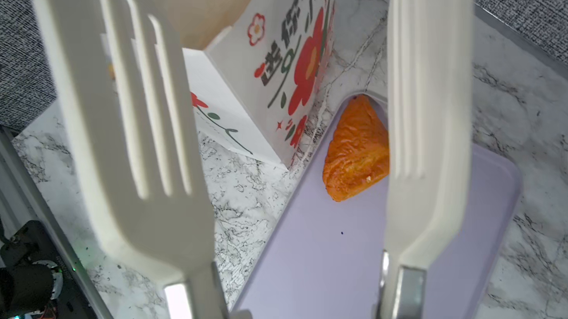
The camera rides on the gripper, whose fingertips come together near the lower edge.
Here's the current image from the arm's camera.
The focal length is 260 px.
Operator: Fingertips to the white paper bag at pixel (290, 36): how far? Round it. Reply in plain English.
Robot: Distance from the claw tips to the white paper bag at pixel (290, 36) is estimated at 18 cm.
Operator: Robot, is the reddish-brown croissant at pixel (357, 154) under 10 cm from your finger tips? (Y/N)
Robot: N.
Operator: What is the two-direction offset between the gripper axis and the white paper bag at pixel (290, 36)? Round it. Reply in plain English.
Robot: To center the white paper bag at pixel (290, 36) on the tool axis, the gripper moves 1 cm left and 8 cm up.
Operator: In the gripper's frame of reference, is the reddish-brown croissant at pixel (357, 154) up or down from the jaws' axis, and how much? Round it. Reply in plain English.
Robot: The TCP, moving up or down in the gripper's frame to center on the reddish-brown croissant at pixel (357, 154), needs to go 5 cm down.
